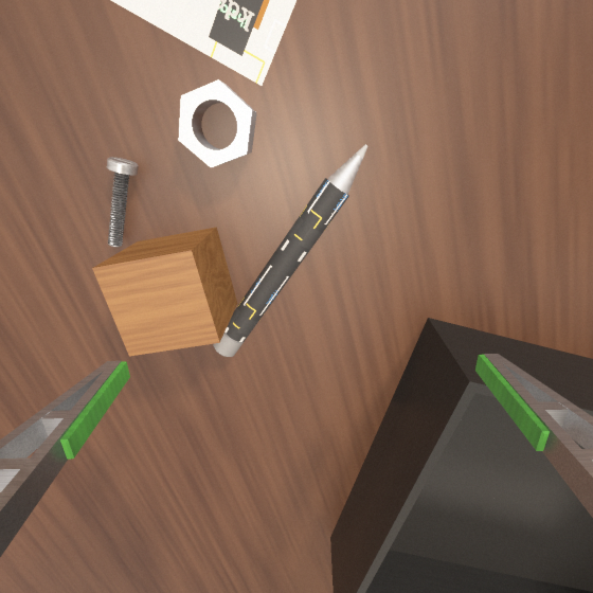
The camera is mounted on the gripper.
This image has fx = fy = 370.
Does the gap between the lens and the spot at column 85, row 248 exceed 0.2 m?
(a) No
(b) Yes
a

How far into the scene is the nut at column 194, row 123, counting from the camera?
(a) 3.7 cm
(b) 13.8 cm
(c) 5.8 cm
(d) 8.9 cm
b

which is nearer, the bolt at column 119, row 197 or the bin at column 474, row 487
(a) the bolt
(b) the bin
a

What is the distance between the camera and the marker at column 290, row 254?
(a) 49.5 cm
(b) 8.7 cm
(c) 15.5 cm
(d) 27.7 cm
c

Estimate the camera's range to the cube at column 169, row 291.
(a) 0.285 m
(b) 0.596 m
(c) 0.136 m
c

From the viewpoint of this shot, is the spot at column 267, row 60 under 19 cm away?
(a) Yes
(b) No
a

